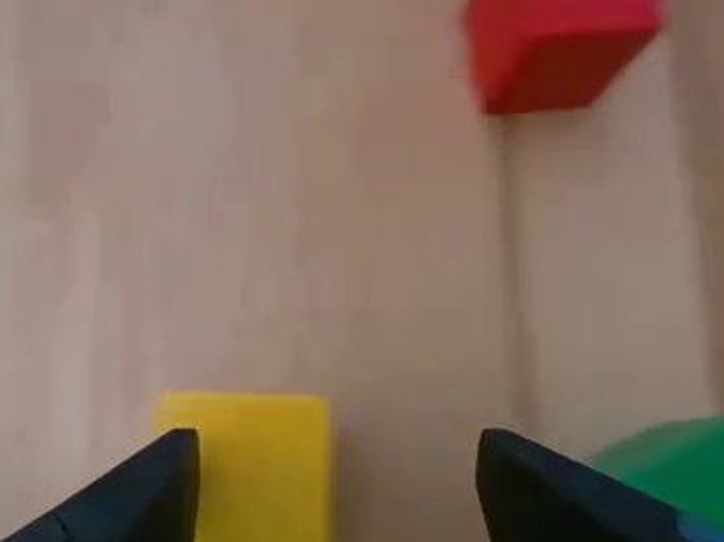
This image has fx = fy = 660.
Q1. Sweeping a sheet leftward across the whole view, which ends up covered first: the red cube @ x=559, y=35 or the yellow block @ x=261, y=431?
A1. the red cube

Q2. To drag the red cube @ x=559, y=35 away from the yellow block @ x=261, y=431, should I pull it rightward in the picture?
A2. yes

